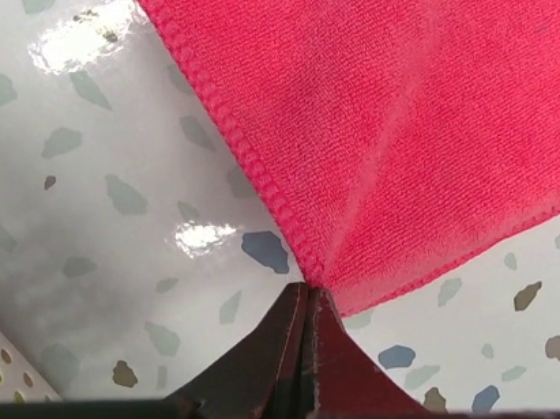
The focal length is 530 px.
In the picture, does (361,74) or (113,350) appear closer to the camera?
(361,74)

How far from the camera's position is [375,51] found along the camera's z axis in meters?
0.158

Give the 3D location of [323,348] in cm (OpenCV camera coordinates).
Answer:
(0.8, 2.5, 9.6)

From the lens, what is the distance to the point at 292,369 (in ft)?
0.287

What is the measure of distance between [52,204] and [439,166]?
0.128 metres

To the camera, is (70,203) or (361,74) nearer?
(361,74)

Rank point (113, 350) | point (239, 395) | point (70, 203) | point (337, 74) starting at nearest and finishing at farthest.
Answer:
point (239, 395), point (337, 74), point (70, 203), point (113, 350)

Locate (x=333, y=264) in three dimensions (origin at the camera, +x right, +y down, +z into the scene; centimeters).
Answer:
(1.7, 1.7, 16.5)

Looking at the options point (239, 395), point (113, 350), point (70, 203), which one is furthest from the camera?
point (113, 350)

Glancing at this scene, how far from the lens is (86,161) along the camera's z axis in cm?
17.9

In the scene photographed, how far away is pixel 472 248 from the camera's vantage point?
0.582ft

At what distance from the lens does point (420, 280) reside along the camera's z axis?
179 mm

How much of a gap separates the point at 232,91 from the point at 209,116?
19 mm

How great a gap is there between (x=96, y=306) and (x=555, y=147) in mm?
171

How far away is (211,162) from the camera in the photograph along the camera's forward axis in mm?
182

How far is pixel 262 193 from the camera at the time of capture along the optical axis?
16.2cm

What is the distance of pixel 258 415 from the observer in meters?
0.064

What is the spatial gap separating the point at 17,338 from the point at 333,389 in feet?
0.525

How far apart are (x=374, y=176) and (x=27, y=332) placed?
136 millimetres

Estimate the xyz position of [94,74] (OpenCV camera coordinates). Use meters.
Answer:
(-0.057, -0.042, 0.169)

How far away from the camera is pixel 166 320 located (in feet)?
0.662

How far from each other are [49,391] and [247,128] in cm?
11.8

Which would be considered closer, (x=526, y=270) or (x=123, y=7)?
(x=123, y=7)
